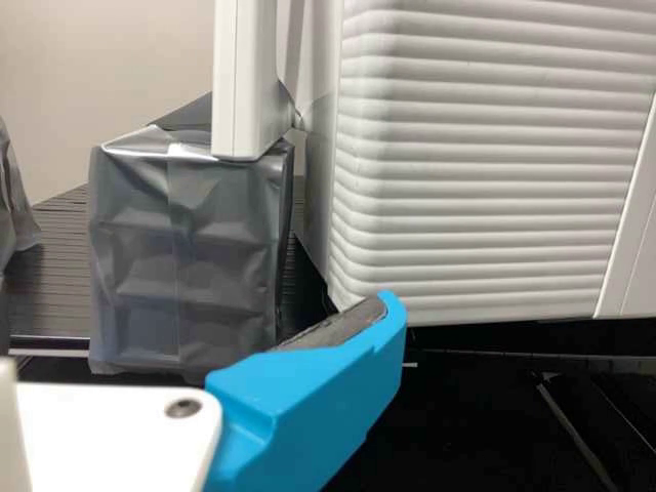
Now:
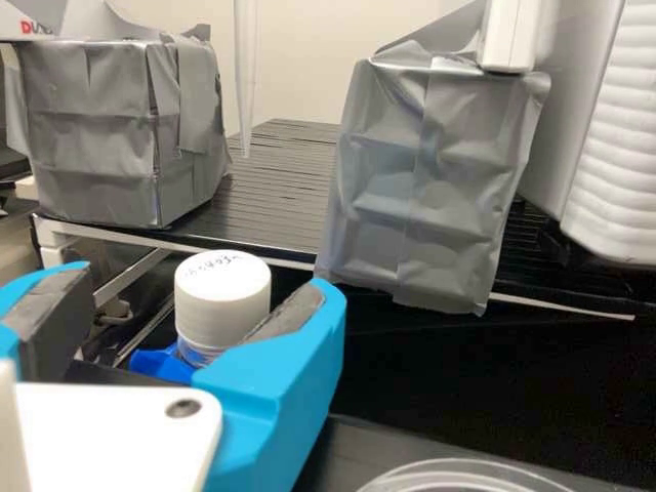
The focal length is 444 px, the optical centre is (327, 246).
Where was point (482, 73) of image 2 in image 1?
[217, 159]
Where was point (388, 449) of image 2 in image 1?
out of view
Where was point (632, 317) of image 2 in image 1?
[416, 364]
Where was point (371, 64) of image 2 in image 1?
[105, 151]
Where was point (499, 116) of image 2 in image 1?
[243, 198]
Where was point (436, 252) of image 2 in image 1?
[213, 331]
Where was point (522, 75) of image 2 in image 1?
[254, 161]
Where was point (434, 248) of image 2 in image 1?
[210, 327]
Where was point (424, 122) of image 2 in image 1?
[171, 206]
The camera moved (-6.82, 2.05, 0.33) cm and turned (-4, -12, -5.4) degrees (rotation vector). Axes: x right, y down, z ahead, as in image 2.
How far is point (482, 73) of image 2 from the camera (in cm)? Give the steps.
Same point in image 1: (217, 159)
Lens distortion: small
Without the rotation = (217, 159) rotated by (4, 12, 5.4) degrees = (321, 124)
Disparity in x = 321 - 482 = -161 px
Pixels from centre = 321 - 327 = -6 px
Depth = (focal length × move right - pixels from centre × move ahead) / disparity = (444 × (-6.82) - (-6) × 0.33) / (-161) = (-3028.08 - (-1.98)) / (-161) = -3026.1 / (-161) = 18.8 cm
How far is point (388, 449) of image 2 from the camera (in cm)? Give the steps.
Same point in image 1: out of view, so can't triangulate
Depth by eye ≈ 14.5 cm
